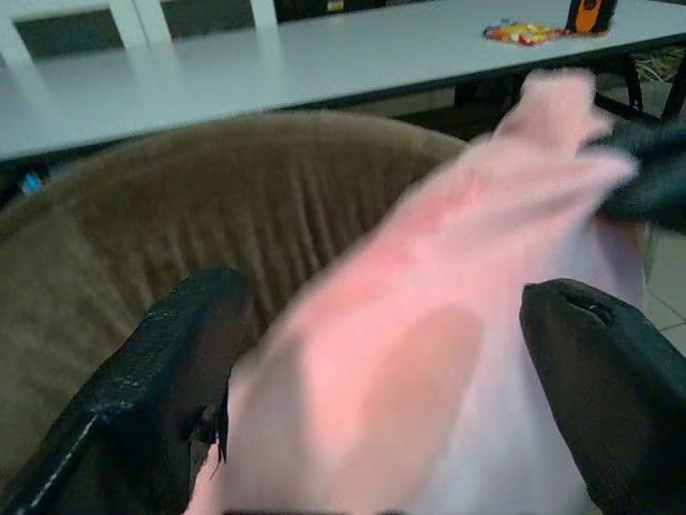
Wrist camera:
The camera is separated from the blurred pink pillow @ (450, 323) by 13.9 cm.
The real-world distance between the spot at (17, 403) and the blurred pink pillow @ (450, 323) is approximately 53.6 cm.
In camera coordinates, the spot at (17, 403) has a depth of 47.4 cm.
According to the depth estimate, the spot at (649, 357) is 6.6 cm from the camera.
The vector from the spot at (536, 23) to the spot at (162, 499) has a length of 108.3 cm.
